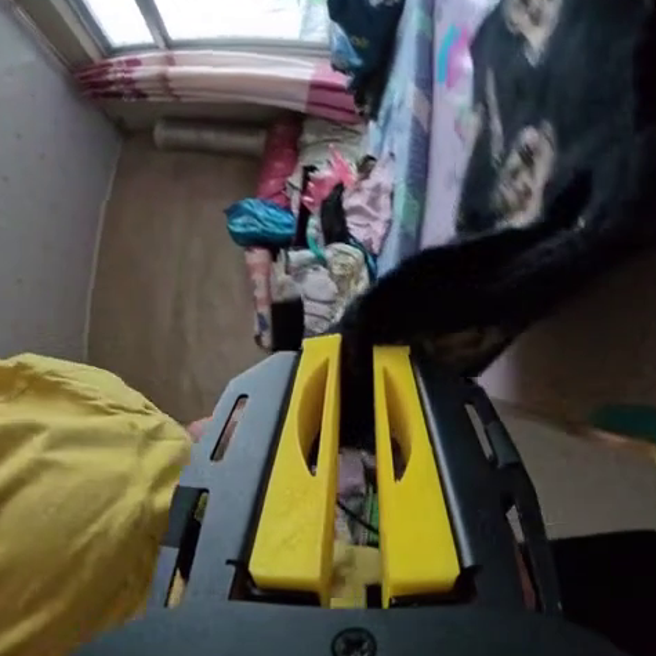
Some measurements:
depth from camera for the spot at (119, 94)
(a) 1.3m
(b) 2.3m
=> (b)
